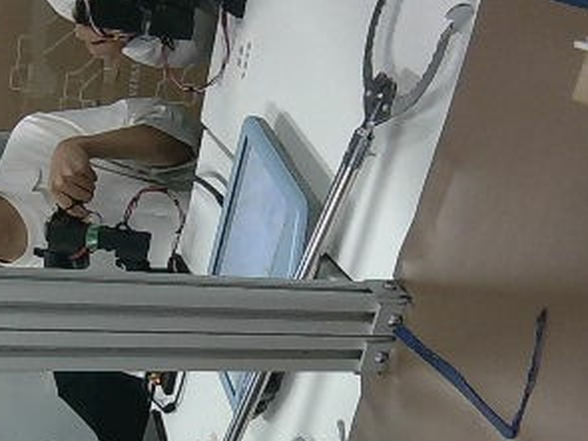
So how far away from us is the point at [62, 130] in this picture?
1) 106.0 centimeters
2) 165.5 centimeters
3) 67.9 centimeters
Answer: 2
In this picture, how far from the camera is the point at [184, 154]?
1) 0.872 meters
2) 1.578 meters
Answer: 2
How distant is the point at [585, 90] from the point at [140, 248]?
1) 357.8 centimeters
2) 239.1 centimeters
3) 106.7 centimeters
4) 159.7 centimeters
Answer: 3
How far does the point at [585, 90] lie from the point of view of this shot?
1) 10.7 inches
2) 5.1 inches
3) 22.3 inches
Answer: 1
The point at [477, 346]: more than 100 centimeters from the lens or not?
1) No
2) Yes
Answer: 1
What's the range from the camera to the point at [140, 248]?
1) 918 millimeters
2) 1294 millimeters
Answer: 2
